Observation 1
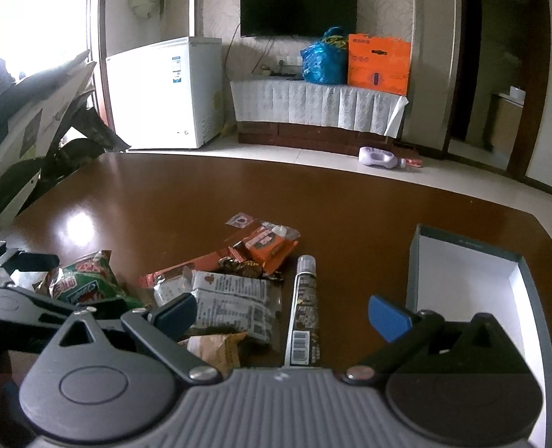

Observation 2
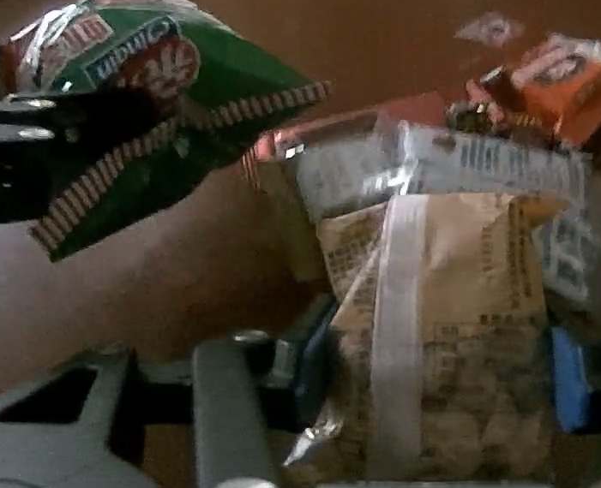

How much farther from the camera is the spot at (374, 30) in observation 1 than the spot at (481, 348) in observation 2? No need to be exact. 147 cm
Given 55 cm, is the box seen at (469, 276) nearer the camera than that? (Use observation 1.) yep
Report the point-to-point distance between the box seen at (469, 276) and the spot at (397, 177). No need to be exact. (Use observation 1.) ~149 cm
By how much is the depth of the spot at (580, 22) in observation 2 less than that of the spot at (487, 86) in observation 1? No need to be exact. 198 cm
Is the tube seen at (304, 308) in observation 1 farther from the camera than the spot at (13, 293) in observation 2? nope
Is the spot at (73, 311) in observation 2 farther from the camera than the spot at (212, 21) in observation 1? nope
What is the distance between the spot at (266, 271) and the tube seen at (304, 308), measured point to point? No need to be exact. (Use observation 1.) ~7 cm
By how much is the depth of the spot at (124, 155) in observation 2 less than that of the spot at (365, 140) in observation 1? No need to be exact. 157 cm
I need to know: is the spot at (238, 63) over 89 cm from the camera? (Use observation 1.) yep
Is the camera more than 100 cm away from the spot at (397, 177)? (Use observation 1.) yep
